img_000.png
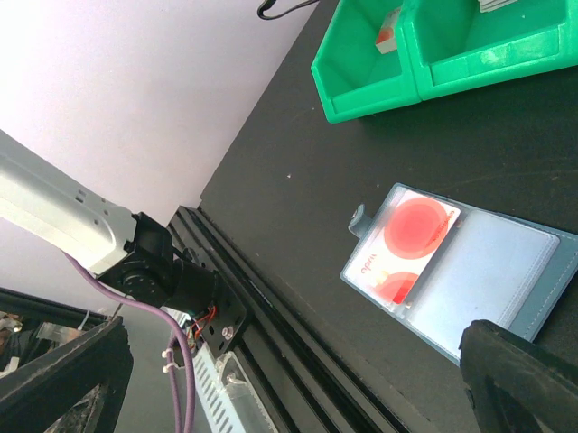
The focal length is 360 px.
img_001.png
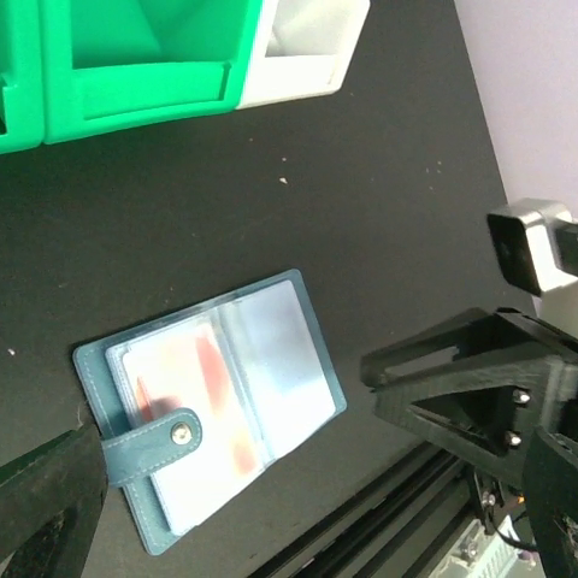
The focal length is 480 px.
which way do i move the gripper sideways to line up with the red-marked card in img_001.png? left
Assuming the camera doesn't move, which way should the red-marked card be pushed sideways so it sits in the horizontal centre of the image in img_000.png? left
